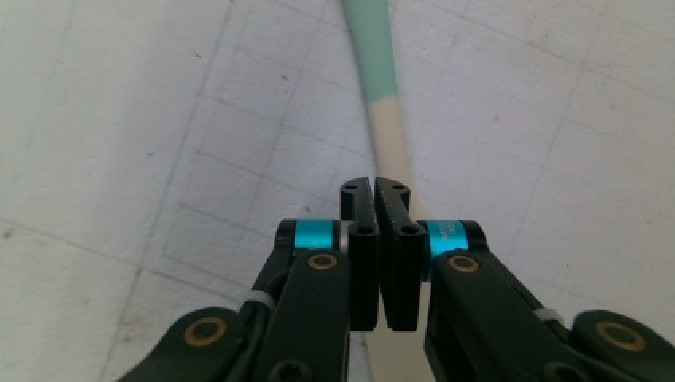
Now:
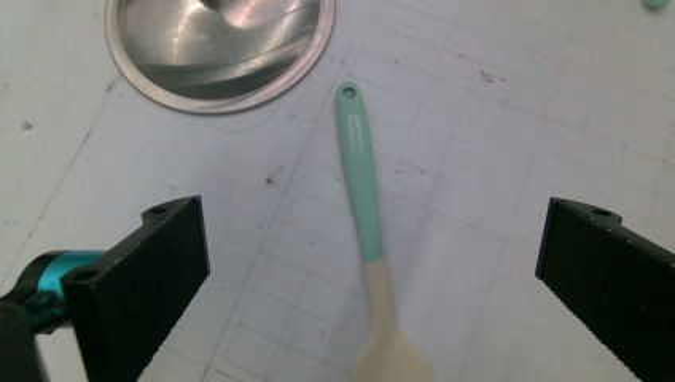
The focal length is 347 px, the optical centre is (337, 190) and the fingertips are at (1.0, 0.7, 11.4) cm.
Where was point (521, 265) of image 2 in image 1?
[602, 102]
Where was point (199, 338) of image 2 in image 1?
[122, 228]
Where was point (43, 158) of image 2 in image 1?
out of view
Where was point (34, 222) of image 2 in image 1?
out of view
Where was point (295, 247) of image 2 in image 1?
[257, 85]
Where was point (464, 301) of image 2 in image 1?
[515, 158]
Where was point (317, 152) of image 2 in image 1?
out of view
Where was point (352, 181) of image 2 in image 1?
out of view
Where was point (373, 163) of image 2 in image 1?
out of view
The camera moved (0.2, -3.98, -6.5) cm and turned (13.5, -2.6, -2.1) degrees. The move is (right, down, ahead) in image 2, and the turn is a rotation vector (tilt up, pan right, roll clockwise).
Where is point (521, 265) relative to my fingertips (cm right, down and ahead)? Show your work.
In image 1: (602, 102)
Lens distortion: small
Corrected for the turn = (602, 102) rotated by (-13.5, 2.6, 2.1) degrees = (621, 194)
Parallax in x = 621 - 521 = 100 px
Pixels from centre = 621 - 337 = 284 px
Depth = (focal length × move right - pixels from centre × move ahead) / parallax = (347 × 0.2 - 284 × (-6.5)) / 100 = (69.4 - (-1846)) / 100 = 1915.4 / 100 = 19.2 cm
Right of the camera = (x - centre x) × depth / focal length = (521 - 337) × 19.2 / 347 = 10.2 cm
Down from the camera = (y - centre y) × depth / focal length = (265 - 190) × 19.2 / 347 = 4.1 cm
From the fingertips = (right, down, depth) - fingertips = (10.2, 4.1, 19.2) - (1.0, 0.7, 11.4) = (9.2, 3.4, 7.8) cm
If I closed now, would that point be between the fingertips? no
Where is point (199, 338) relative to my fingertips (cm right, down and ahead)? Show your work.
In image 1: (122, 228)
Lens distortion: small
Corrected for the turn = (122, 228) rotated by (-13.5, 2.6, 2.1) degrees = (130, 304)
Parallax in x = 130 - 199 = -69 px
Pixels from centre = 130 - 337 = -207 px
Depth = (focal length × move right - pixels from centre × move ahead) / parallax = (347 × 0.2 - (-207) × (-6.5)) / (-69) = (69.4 - 1345.5) / (-69) = -1276.1 / (-69) = 18.5 cm
Right of the camera = (x - centre x) × depth / focal length = (199 - 337) × 18.5 / 347 = -7.4 cm
Down from the camera = (y - centre y) × depth / focal length = (338 - 190) × 18.5 / 347 = 7.9 cm
From the fingertips = (right, down, depth) - fingertips = (-7.4, 7.9, 18.5) - (1.0, 0.7, 11.4) = (-8.4, 7.2, 7.1) cm
If I closed now, would that point be between the fingertips? no
